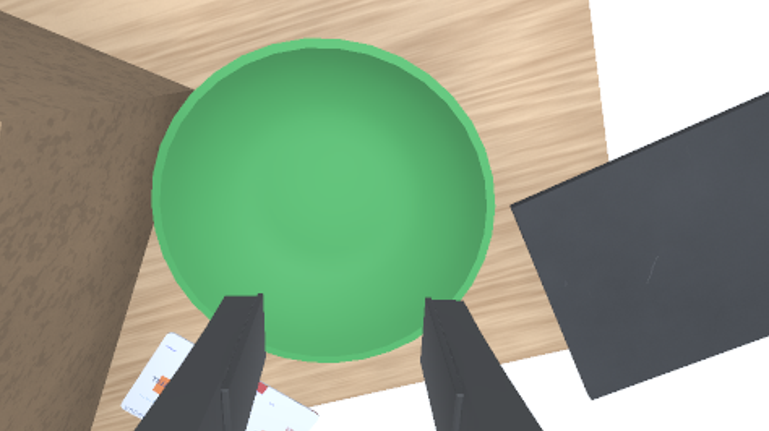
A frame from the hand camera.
gripper-frame in-plane end effector move to the card = 3.9cm to the left, 11.5cm down
jaw alignment to the bowl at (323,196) = 1.0cm to the left, 0.2cm up
gripper-frame up/down to the spot at (13,68) = 5.5cm up
TCP move to the spot at (665,381) (L/R, U/D, F/B) = 15.5cm to the right, 9.3cm down, 8.9cm forward
the tile at (677,248) L-R distance from jaws = 14.2cm to the right
the spot at (13,68) L-R distance from jaws = 8.3cm to the left
the tile at (677,248) ahead of fingertips along the approach axis = 8.6cm
